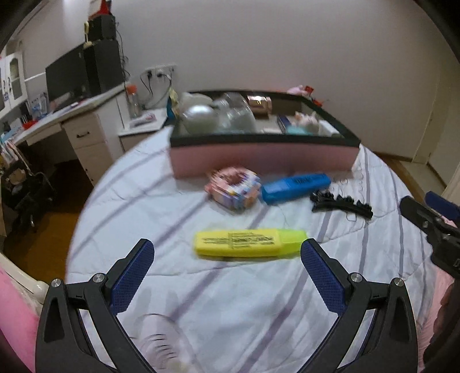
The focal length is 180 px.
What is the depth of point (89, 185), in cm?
122.7
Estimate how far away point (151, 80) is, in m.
1.031
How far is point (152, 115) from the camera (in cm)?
105.3
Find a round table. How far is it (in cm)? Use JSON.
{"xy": [236, 310], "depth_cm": 11.1}
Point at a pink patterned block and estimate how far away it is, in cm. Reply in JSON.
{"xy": [234, 191], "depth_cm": 17.7}
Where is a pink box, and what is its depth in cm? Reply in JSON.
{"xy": [263, 156], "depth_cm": 21.1}
